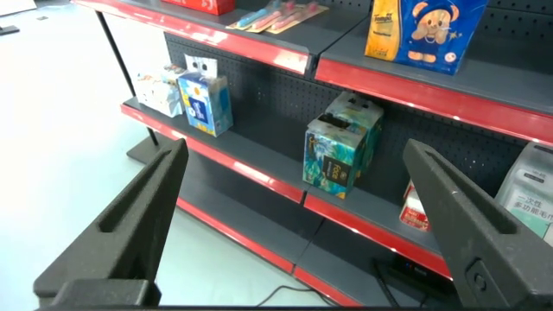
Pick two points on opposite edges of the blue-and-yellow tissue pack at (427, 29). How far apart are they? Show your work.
Actual size ≈ 15.2 cm
Endpoints: (371, 19), (470, 37)
Size in the image = √((470 − 371)² + (37 − 19)²) = 101 px
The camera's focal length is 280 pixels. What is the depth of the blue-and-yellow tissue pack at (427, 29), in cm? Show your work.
Distance from the camera = focal length × actual size / size in the image = 280 × 15.2 / 101 = 42.1 cm
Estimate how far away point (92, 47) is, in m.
2.546
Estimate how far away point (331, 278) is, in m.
0.966
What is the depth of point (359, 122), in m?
0.712
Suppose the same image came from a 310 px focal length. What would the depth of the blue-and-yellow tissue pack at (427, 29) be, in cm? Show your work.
Distance from the camera = focal length × actual size / size in the image = 310 × 15.2 / 101 = 46.7 cm
